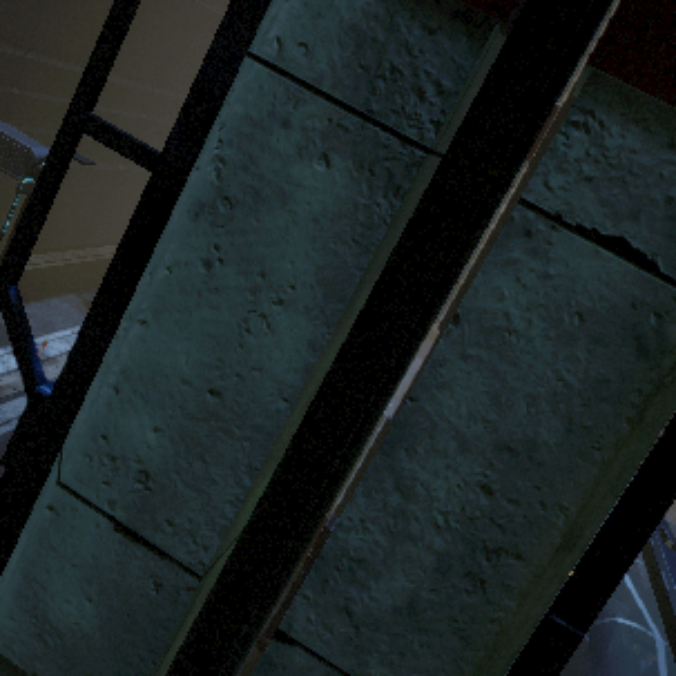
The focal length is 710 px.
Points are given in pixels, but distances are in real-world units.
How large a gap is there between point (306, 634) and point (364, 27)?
2424mm

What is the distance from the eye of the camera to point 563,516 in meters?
2.71

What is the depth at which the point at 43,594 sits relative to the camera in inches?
134

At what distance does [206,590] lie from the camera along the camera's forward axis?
353cm

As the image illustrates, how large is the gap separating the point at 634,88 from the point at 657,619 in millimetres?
11204

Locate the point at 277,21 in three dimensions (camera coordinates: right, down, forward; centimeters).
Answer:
(-22, -122, 262)

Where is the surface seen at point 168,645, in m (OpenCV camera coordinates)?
(-0.73, 1.32, 3.37)

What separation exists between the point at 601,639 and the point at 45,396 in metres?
8.83

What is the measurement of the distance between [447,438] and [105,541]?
1.58m

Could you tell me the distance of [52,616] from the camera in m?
3.42

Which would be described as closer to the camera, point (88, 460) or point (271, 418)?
point (271, 418)

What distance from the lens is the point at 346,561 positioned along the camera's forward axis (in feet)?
9.78

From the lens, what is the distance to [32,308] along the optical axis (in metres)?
19.2

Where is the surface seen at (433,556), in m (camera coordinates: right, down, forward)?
(0.39, 0.83, 2.88)

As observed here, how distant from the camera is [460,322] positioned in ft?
8.74

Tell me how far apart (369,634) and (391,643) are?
3.7 inches

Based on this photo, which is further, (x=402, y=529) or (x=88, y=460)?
(x=88, y=460)

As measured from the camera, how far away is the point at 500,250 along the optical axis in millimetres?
2572

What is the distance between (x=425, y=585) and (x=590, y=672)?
809 centimetres

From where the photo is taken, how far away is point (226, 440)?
303 cm
